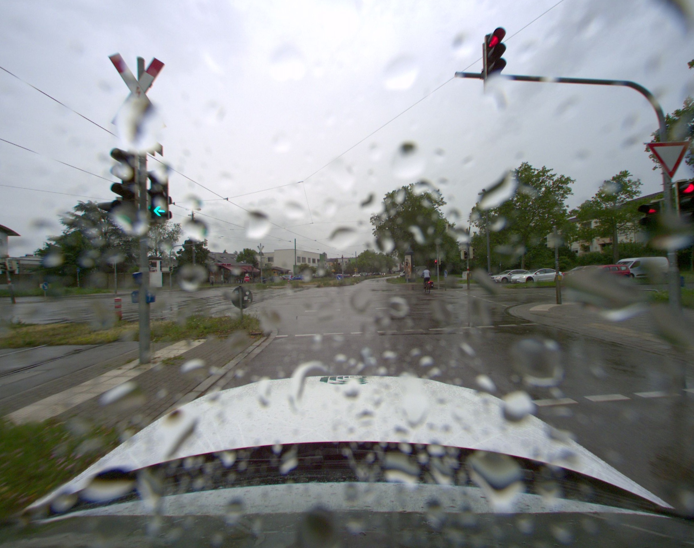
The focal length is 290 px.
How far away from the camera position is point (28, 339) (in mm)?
6676

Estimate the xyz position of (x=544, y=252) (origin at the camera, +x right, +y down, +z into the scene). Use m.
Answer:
(34.57, -3.84, 51.36)

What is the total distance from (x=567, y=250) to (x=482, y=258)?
2565 cm

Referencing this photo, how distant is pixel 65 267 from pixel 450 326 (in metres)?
47.4

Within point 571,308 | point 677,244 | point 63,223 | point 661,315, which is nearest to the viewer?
point 661,315

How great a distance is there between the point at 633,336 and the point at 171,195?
980cm

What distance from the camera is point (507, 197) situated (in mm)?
36108

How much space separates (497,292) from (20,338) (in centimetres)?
2046

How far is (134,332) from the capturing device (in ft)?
25.2

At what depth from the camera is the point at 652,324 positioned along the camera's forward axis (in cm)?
745

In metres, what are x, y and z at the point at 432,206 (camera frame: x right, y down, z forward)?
(14.51, -11.42, 49.20)

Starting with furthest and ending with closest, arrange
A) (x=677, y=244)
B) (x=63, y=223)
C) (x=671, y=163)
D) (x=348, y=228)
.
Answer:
(x=63, y=223) → (x=677, y=244) → (x=348, y=228) → (x=671, y=163)

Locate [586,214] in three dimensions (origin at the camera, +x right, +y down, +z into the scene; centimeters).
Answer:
(3043, -752, 3730)

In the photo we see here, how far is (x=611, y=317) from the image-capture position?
856 cm

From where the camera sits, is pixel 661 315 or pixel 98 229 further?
pixel 98 229

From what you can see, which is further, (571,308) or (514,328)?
(571,308)

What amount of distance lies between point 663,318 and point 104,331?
49.7 ft

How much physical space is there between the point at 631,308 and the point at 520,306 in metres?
3.20

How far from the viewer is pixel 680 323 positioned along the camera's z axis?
7.33m

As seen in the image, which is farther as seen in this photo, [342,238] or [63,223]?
[63,223]

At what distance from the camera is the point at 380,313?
34.1 ft

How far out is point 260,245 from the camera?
112ft

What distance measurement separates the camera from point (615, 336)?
6.57m
